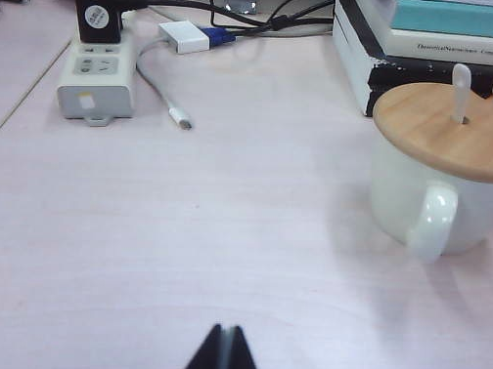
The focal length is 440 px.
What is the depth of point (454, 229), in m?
0.268
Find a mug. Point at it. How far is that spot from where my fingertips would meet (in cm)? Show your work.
Where the fingertips would meet: at (227, 333), depth ≈ 9.5 cm
Mug: at (436, 212), depth ≈ 23.1 cm
Ahead = object depth - fingertip depth = 23.1 - 9.5 = 13.6 cm
Right of the fingertips ≈ 9.6 cm
Down from the fingertips ≈ -0.8 cm
Total distance = √(ahead² + right² + down²) = √(13.6² + 9.6² + (-0.8)²) = 16.7 cm
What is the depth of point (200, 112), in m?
0.404
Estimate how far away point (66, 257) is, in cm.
26.3
